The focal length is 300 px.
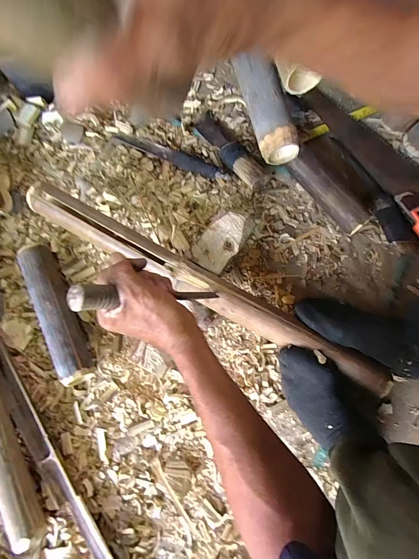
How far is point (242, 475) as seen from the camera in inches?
10.49

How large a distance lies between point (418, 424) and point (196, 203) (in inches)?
22.10

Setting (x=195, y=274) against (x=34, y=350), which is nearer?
(x=195, y=274)

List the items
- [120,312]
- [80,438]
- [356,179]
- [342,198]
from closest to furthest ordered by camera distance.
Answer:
[120,312]
[80,438]
[342,198]
[356,179]

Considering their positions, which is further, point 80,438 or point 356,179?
point 356,179

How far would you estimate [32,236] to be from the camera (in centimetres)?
59.5

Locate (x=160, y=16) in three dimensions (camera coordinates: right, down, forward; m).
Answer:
(-0.023, -0.125, 0.144)

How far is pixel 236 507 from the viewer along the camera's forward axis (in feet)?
0.868

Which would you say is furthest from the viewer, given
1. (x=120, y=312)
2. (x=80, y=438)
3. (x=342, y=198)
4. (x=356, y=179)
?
(x=356, y=179)

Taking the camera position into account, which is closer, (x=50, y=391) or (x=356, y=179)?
(x=50, y=391)

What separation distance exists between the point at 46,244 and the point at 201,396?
1.538 feet

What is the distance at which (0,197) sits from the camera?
575 mm

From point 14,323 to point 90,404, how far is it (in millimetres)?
205

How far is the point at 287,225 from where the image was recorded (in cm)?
60.9

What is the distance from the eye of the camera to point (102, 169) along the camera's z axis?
2.111 feet

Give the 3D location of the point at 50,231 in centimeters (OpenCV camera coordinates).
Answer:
(-31.7, -9.6, 60.0)

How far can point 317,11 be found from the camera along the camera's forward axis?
17.6cm

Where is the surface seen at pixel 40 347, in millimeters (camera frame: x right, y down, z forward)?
(-307, 122, 547)

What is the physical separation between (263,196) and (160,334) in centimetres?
41.5

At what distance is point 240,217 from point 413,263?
344 millimetres

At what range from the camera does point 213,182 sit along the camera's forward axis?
0.624 metres

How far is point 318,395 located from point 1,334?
548 mm

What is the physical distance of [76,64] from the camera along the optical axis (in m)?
0.145
